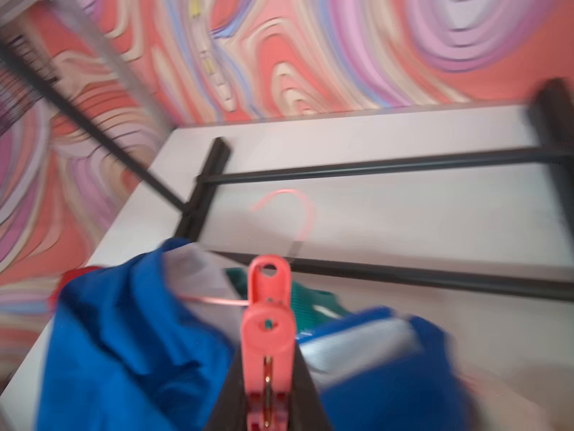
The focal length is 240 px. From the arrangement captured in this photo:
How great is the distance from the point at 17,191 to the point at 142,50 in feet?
1.37

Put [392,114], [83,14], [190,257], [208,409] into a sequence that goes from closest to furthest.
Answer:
[208,409] < [190,257] < [392,114] < [83,14]

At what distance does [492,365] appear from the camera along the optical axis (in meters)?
0.25

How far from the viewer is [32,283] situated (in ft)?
1.71

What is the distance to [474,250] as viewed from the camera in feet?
1.02

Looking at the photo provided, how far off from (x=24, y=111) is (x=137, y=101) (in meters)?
0.27

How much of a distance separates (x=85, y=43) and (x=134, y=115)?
17.7cm

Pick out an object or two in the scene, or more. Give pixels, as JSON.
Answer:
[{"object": "coral-red clothespin", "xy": [268, 336]}]

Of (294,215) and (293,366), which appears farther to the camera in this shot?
(294,215)

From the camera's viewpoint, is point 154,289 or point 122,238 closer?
point 154,289

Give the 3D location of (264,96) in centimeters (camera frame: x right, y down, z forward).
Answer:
(-5.7, -26.9, 58.2)

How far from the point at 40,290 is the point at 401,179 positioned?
80.7 centimetres

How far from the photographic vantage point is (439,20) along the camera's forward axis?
375 millimetres

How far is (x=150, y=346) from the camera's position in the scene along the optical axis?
17.9 centimetres

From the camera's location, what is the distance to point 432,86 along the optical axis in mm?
449

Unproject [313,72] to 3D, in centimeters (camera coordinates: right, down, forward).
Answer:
(5.3, -27.3, 49.9)

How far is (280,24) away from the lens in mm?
447

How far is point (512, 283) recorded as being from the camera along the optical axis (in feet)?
0.85
